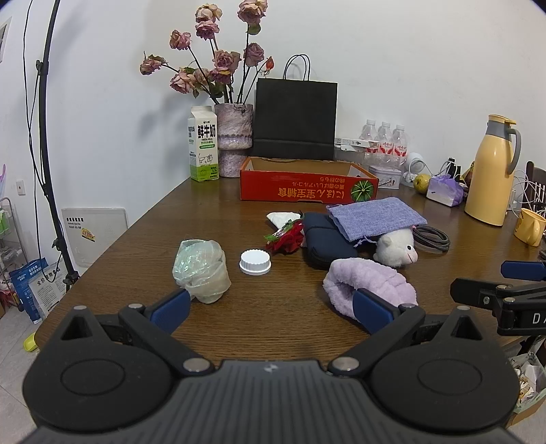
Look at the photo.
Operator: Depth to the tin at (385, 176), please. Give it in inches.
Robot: about 30.3 in
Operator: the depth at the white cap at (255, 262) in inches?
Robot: about 12.4 in
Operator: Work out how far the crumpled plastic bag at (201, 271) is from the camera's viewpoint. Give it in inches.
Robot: about 9.6 in
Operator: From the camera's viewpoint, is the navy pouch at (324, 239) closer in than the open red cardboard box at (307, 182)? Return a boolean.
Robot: true
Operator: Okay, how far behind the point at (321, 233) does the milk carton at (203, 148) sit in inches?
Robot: about 14.1 in
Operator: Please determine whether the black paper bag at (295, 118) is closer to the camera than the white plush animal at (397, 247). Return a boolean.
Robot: false
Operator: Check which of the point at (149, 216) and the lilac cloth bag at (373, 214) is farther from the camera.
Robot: the point at (149, 216)
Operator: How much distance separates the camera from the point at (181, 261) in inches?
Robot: about 9.7 in
